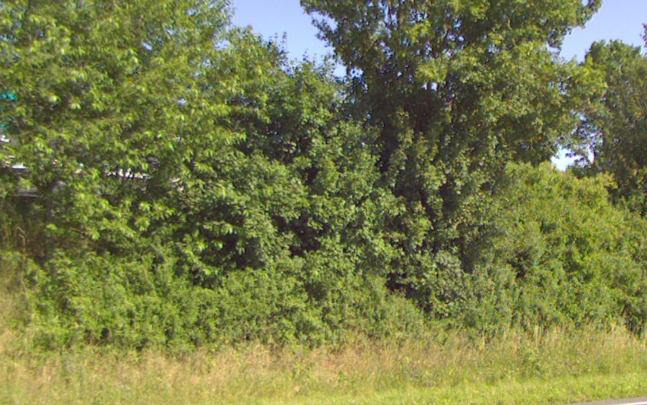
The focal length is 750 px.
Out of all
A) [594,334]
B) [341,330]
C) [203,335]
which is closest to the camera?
[203,335]

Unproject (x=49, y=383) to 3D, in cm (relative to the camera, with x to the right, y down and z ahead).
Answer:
(-149, 94, 403)

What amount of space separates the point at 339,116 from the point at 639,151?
1185cm

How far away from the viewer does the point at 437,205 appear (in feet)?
48.0

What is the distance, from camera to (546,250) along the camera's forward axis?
1638 centimetres

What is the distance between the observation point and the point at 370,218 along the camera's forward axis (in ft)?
45.1

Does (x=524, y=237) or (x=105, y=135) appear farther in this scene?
(x=524, y=237)

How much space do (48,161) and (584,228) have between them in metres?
11.6

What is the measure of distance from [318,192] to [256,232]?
1.35 meters

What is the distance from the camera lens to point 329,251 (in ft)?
43.4

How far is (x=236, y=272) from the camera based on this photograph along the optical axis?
40.7ft

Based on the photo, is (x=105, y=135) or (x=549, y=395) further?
(x=105, y=135)

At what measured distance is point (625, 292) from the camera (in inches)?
664

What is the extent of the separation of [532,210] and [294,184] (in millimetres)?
7073

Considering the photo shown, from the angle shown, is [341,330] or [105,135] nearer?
[105,135]

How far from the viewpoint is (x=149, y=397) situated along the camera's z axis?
29.9 feet

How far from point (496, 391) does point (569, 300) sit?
6.69 meters

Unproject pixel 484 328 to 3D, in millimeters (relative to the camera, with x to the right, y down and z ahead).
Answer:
(3227, 2413, 14696)

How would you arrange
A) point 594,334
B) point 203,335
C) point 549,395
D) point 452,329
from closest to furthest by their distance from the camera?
point 549,395 → point 203,335 → point 452,329 → point 594,334

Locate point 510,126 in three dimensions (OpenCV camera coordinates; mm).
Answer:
(3737, -1430, 15017)

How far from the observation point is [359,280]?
542 inches

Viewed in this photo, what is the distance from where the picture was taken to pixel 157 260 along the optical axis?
38.1 ft

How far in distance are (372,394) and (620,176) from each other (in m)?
14.0
